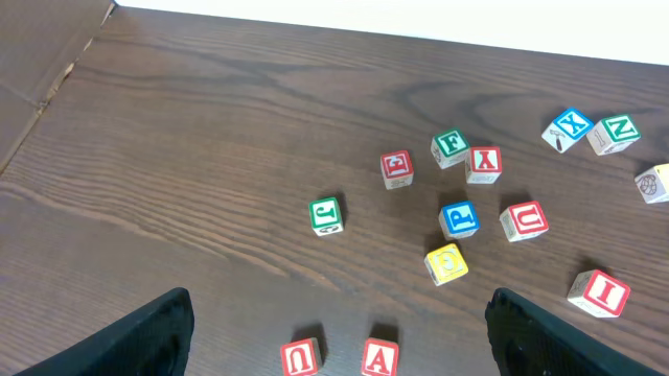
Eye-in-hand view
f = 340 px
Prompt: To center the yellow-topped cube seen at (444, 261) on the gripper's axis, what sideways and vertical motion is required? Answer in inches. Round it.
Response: 4 right, 5 down

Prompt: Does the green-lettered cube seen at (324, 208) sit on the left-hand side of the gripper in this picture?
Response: yes

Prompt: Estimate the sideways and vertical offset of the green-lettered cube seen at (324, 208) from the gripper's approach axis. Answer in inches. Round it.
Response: 1 left, 4 down

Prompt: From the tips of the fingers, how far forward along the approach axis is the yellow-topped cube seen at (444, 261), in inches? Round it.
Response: 8

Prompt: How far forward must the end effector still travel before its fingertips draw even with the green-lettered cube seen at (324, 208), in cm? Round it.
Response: 24

